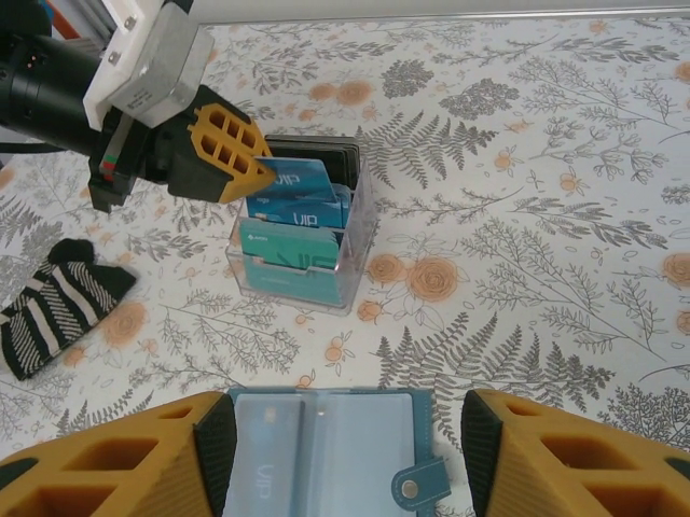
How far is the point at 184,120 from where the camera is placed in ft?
0.803

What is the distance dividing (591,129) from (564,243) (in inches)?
4.76

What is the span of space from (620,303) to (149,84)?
0.321m

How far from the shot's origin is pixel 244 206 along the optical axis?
435mm

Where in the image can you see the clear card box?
(362, 232)

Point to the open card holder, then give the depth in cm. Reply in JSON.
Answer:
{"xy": [323, 465], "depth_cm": 29.0}

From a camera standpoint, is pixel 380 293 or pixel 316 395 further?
pixel 380 293

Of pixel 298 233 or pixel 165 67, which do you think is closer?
pixel 165 67

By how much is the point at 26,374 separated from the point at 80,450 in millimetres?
419

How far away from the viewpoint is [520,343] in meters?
0.300

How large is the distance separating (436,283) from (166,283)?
259 millimetres

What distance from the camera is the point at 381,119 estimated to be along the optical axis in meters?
0.447

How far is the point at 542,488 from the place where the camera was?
0.058 m

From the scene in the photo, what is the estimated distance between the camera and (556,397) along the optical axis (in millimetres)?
277

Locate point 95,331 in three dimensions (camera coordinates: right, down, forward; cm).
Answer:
(-24.3, 7.2, 40.9)

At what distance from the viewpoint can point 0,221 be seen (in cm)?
54.1

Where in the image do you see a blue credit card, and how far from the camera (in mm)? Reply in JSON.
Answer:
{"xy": [302, 181], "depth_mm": 306}

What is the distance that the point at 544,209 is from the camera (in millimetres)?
346

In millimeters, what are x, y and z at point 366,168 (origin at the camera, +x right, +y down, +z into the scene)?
(16, -71, 341)

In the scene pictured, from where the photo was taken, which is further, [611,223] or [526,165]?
[526,165]
